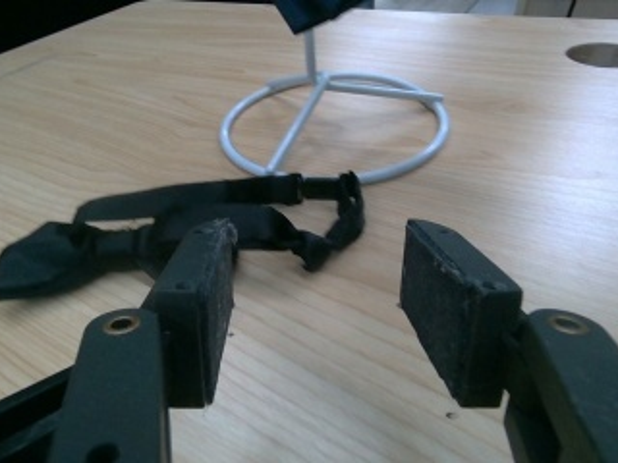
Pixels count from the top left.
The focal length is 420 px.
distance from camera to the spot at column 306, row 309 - 15.6 centimeters
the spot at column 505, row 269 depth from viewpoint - 16.5 centimeters
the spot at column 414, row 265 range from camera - 9.6 centimeters
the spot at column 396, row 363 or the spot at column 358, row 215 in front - the spot at column 396, row 363
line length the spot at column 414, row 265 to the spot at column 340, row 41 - 32.6 centimeters
